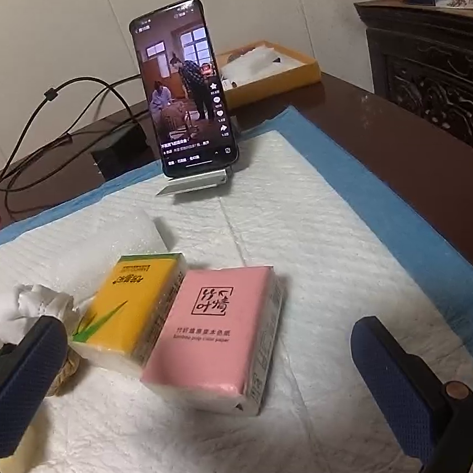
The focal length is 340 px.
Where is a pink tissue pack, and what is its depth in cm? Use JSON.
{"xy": [210, 357], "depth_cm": 13.7}
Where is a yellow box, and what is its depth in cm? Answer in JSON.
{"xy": [308, 74], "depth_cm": 42.4}
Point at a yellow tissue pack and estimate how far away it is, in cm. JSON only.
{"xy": [118, 330], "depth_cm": 16.5}
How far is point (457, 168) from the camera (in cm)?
21.0
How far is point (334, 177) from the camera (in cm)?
25.4
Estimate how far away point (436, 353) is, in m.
0.123
